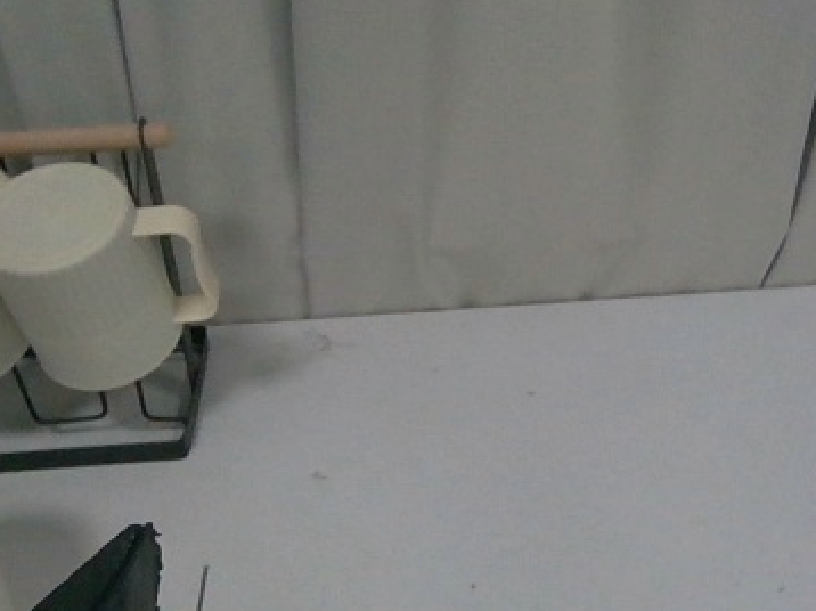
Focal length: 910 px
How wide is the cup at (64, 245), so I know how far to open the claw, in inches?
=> Approximately 3.9 inches.
